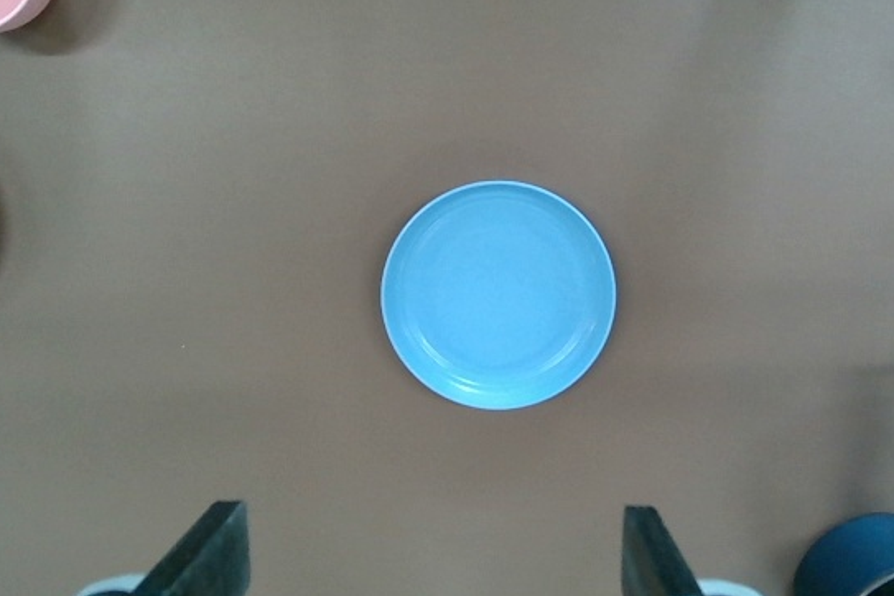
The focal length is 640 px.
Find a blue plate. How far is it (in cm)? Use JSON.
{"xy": [499, 295], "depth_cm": 55.5}
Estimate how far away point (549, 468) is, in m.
0.592
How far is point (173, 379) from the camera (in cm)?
58.1
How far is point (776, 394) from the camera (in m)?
0.575
